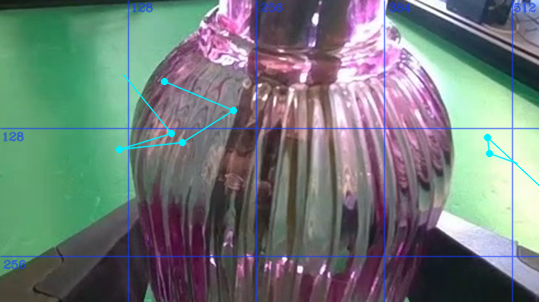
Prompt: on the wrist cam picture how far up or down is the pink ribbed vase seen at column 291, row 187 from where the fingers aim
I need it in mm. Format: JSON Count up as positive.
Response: {"up_mm": 27}

